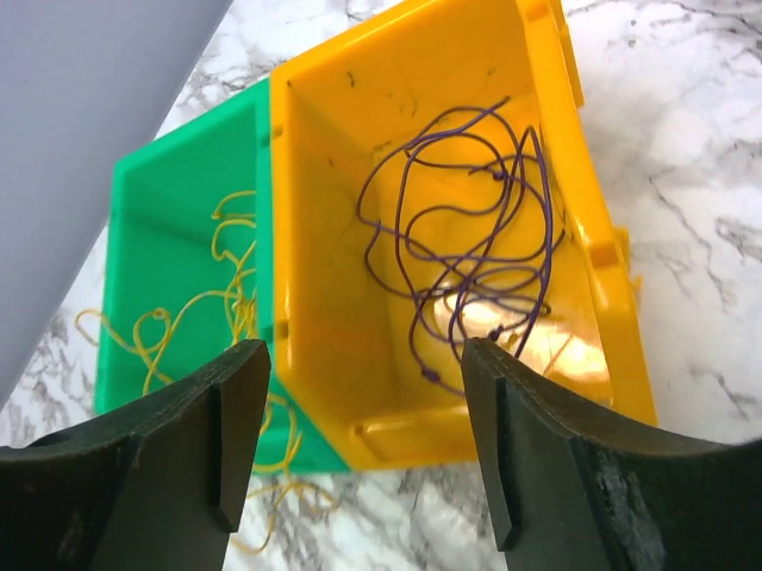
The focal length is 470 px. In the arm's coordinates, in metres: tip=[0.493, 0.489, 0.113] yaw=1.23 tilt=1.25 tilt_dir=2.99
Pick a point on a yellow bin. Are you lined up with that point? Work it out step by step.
Yellow bin: at (358, 95)
Where the gripper would land if it went straight down: (460, 379)
Offset right in the picture ≈ -0.019 m
Offset up in the picture ≈ 0.126 m
Picture right, in the arm's axes = (cos(yaw), sin(yaw)) = (cos(1.23), sin(1.23)) = (0.334, 0.942)
Picture up, in the arm's axes = (-sin(yaw), cos(yaw)) = (-0.942, 0.334)
Move = offset right · picture right + offset up · picture up = -0.019 · (0.334, 0.942) + 0.126 · (-0.942, 0.334) = (-0.125, 0.024) m
Target = tip + move = (0.493, 0.489) + (-0.125, 0.024) = (0.368, 0.513) m
Length of the move = √((-0.125)² + 0.024²) = 0.127 m
Lined up (within 0.02 m)? 0.127 ≥ 0.02, so no
